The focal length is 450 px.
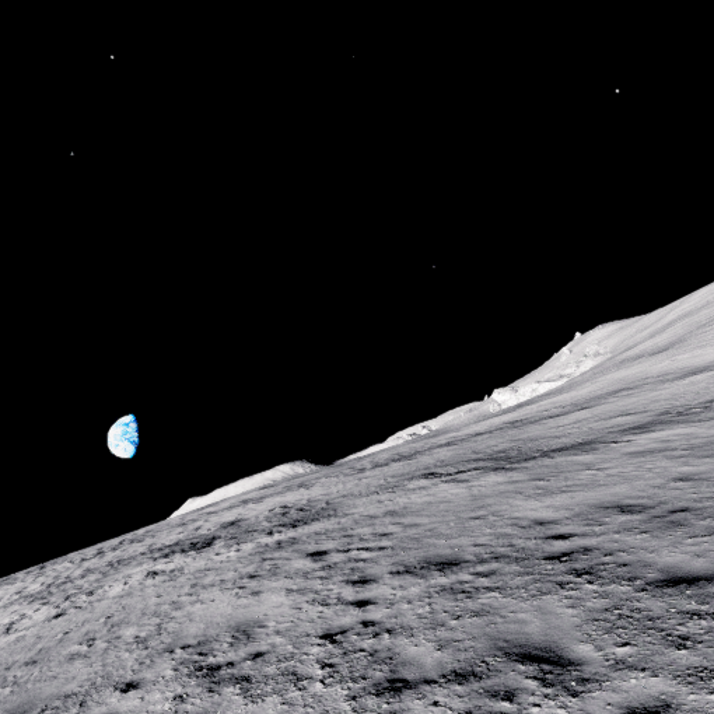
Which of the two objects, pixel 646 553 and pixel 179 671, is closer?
pixel 646 553

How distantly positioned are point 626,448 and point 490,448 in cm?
1043

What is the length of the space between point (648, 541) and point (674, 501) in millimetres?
2191

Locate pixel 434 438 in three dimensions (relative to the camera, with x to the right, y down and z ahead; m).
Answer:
(8.68, 9.22, 48.34)

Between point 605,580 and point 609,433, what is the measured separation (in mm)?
14778

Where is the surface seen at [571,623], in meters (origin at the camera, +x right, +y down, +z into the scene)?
(2.80, 3.48, 5.47)

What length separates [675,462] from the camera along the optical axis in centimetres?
1170

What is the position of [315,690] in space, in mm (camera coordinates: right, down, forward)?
(-528, 4419, 5736)

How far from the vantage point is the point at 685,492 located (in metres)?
9.19

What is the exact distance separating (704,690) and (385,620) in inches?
177

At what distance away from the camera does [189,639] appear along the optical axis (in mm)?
9070

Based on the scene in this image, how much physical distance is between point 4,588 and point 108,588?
31.5 metres

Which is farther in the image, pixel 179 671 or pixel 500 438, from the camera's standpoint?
pixel 500 438

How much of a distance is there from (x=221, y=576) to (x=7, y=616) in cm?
1664

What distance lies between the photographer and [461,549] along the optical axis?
31.3ft

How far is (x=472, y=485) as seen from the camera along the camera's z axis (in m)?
16.3

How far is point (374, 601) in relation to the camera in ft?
26.5

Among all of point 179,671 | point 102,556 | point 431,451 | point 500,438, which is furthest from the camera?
point 102,556

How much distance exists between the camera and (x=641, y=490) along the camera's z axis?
10.1 meters

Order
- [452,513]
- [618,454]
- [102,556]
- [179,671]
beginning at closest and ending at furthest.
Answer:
[179,671] → [452,513] → [618,454] → [102,556]

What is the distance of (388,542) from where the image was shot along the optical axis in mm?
11768

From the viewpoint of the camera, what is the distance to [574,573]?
6855 mm

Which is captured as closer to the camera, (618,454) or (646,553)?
(646,553)
